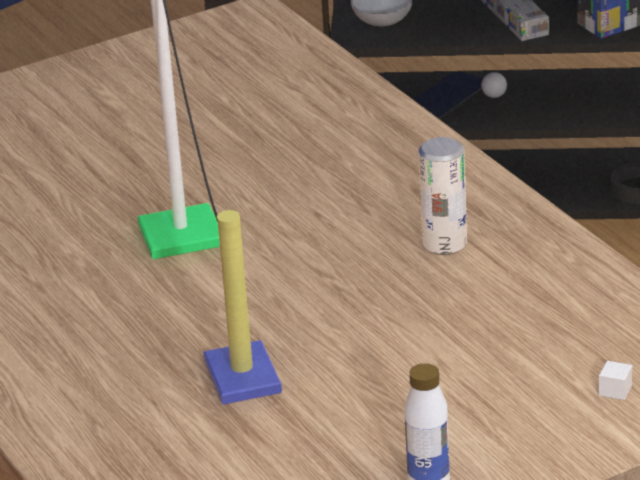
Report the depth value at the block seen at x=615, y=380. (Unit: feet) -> About 8.8ft
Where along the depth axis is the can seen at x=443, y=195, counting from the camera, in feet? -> About 9.6ft
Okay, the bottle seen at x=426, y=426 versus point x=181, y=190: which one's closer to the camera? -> The bottle seen at x=426, y=426
